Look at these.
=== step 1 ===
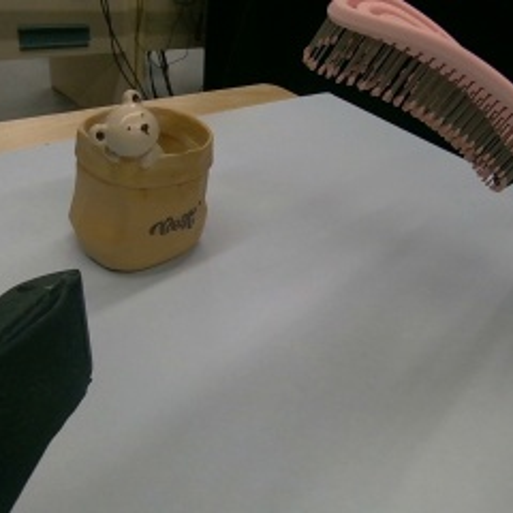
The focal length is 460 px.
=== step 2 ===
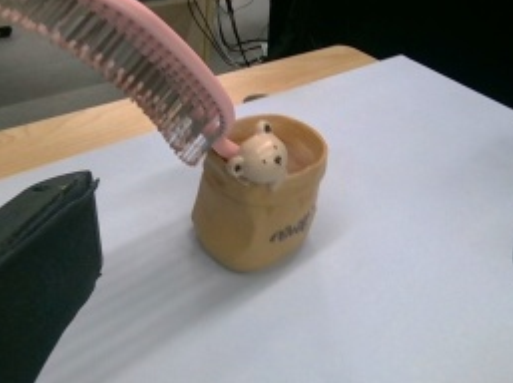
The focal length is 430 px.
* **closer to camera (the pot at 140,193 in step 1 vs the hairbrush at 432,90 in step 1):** hairbrush
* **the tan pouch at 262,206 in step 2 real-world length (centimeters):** 10.6
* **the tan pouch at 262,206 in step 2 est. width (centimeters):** 7.4
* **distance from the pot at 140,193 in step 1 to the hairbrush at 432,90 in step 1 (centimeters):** 15.4
